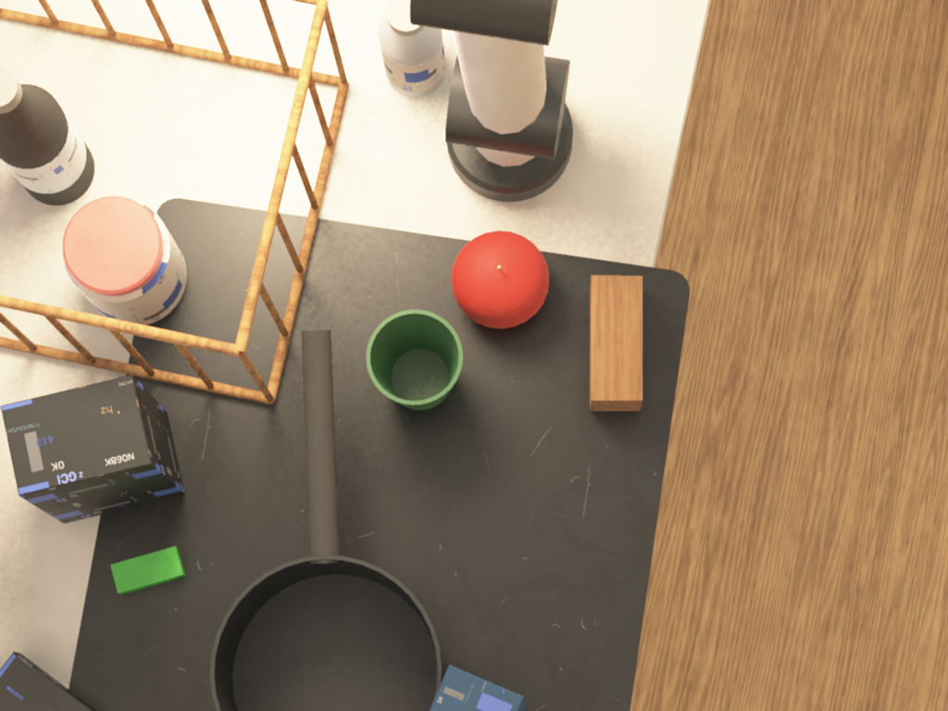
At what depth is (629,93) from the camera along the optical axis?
6.567ft

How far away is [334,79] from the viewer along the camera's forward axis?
2.000 metres

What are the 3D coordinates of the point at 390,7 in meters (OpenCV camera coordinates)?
(-0.063, -0.260, 1.869)

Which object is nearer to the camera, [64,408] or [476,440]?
[64,408]

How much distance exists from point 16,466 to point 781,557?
1042 millimetres

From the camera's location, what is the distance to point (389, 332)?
6.231 ft

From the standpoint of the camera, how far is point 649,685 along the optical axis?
2570 mm

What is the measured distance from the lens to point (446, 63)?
2010 mm

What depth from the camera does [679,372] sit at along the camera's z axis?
2628mm

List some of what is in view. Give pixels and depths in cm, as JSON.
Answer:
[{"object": "box", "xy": [93, 450], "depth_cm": 178.3}, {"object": "cup", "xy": [415, 358], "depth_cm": 196.2}]

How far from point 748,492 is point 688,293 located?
671 millimetres

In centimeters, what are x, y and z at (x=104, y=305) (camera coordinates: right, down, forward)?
(-28.1, -3.8, 189.6)

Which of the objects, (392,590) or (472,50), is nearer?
(472,50)

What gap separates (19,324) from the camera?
1.980 metres

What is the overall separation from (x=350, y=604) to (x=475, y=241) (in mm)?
296

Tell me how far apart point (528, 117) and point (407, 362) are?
0.247 m

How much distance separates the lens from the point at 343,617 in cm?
192.7

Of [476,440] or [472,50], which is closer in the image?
[472,50]
